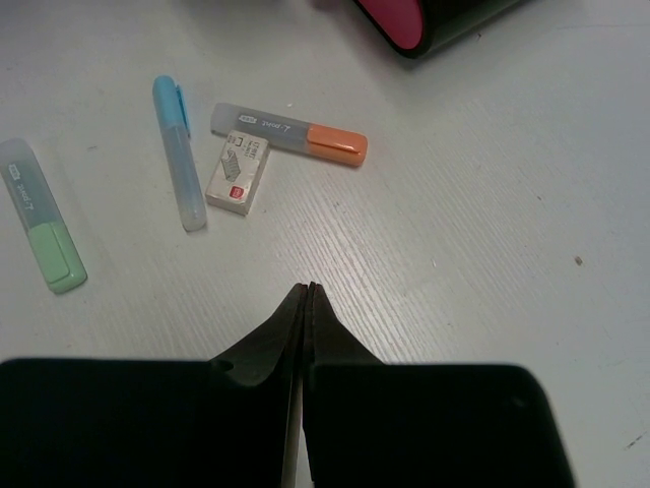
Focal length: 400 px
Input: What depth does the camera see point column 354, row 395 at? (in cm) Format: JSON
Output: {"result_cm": 3.2}
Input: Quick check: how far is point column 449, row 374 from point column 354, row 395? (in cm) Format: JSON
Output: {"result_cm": 0.8}
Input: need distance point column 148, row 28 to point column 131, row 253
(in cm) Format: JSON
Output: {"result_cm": 19.1}
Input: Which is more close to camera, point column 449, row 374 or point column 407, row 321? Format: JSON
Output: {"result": "point column 449, row 374"}
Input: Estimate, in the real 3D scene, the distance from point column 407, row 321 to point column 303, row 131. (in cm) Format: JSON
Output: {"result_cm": 15.7}
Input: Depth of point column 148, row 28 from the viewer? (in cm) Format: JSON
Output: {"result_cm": 32.5}
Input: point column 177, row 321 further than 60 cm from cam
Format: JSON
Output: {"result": false}
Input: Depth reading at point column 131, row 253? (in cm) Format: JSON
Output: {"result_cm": 27.9}
